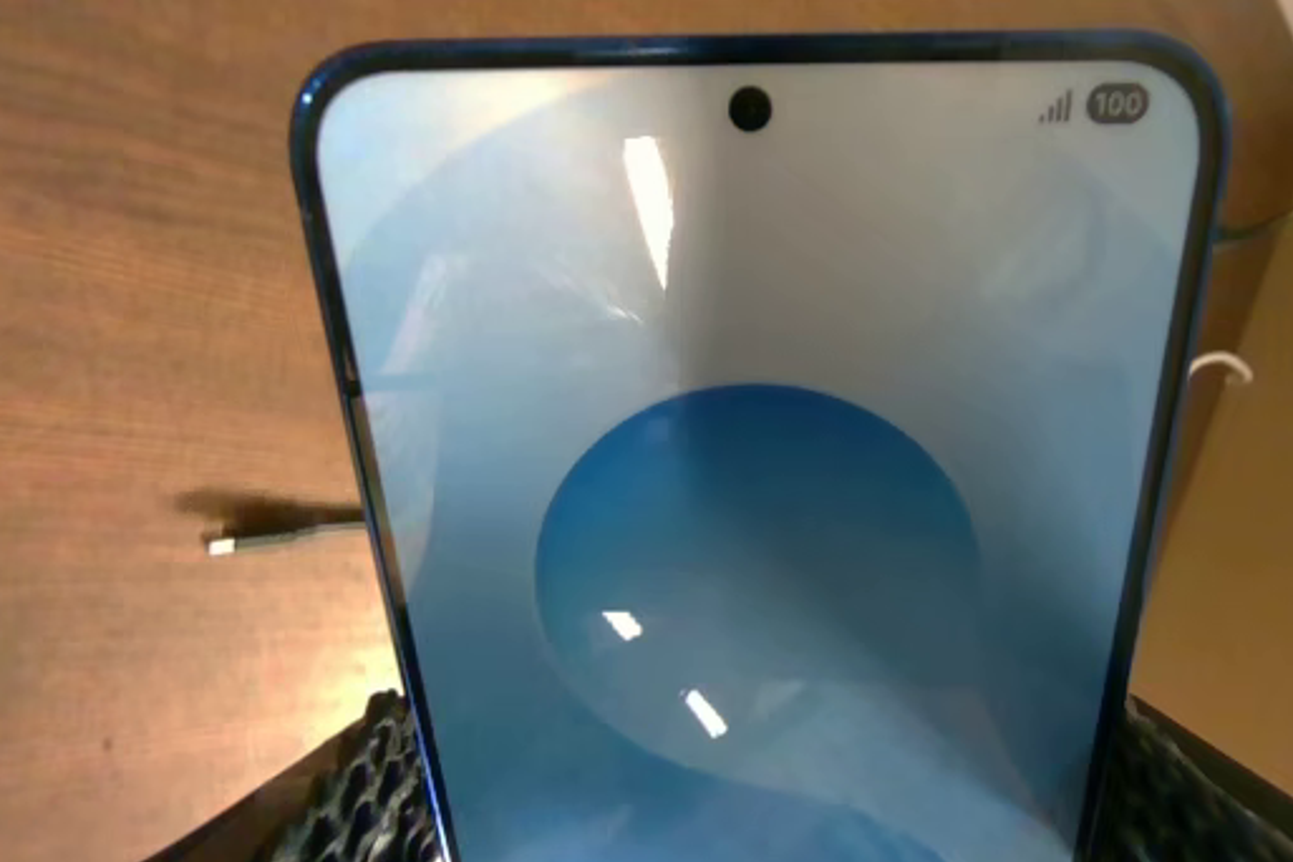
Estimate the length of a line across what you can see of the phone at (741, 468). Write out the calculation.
Physical size ≈ 7.5 cm
Endpoints: (359, 468), (1163, 468)
Apparent size = 1163 − 359 = 804 px
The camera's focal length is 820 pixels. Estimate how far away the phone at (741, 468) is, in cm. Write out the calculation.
Depth = focal length × physical size ÷ apparent size = 820 × 7.5 ÷ 804 = 7.6 cm
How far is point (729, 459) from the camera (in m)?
0.08
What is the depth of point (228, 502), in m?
0.26
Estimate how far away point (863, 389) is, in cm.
7.4
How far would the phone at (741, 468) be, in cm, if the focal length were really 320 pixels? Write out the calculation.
Depth = focal length × physical size ÷ apparent size = 320 × 7.5 ÷ 804 = 3.0 cm
